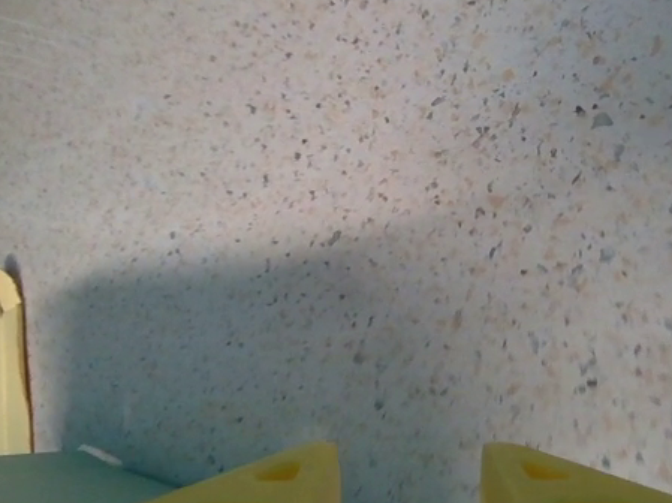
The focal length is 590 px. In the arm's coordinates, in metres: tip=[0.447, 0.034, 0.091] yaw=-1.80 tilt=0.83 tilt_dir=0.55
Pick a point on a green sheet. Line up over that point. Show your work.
Green sheet: pixel (9, 487)
Where the gripper would land: (587, 405)
Error right in the image ≈ -0.221 m
Error up in the image ≈ -0.046 m
Image right, in the arm's axes = (cos(yaw), sin(yaw)) = (cos(-1.80), sin(-1.80)) = (-0.227, -0.974)
Image up, in the arm's axes = (-sin(yaw), cos(yaw)) = (0.974, -0.227)
Move = error right * image right + error up * image up = -0.221 * (-0.227, -0.974) + (-0.046) * (0.974, -0.227) = (0.005, 0.226) m
Goal = tip + move = (0.447, 0.034) + (0.005, 0.226) = (0.452, 0.260) m
Distance to move = sqrt(0.005^2 + 0.226^2) = 0.226 m
Lined up already (within 0.02 m)? 0.226 >= 0.02, so no
